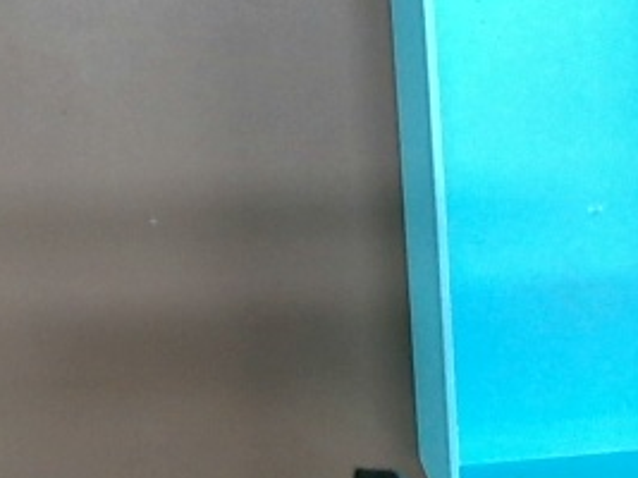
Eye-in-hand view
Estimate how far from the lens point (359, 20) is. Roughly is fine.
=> Roughly 54 centimetres from the viewpoint.
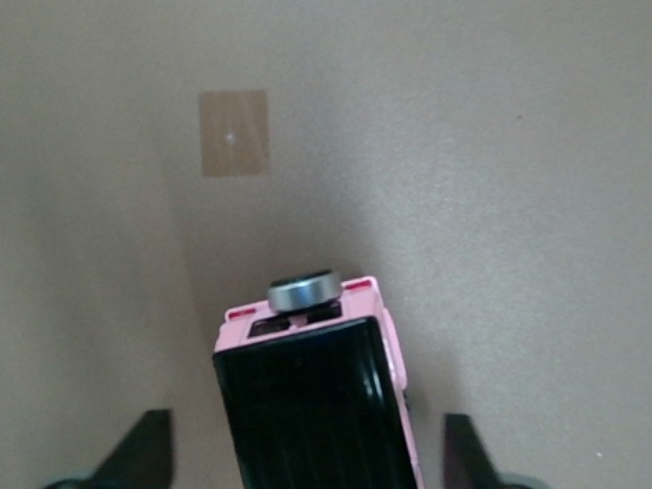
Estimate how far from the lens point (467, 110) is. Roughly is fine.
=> Roughly 18 centimetres from the viewpoint.
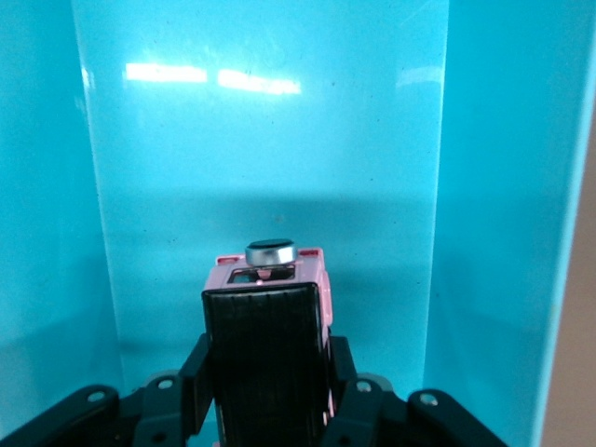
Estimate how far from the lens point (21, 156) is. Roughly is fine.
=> Roughly 15 centimetres from the viewpoint.
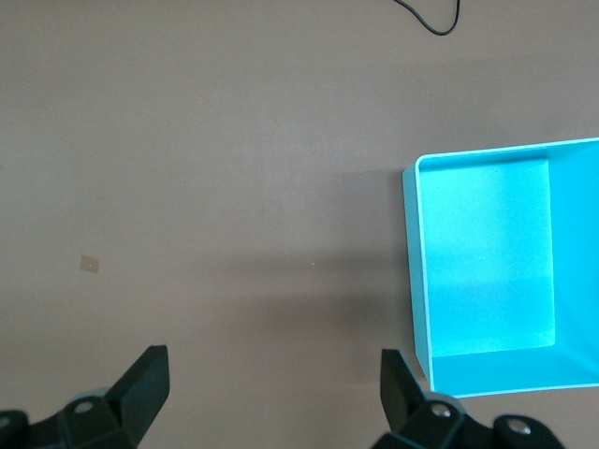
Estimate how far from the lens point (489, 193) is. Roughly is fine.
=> Roughly 55 centimetres from the viewpoint.
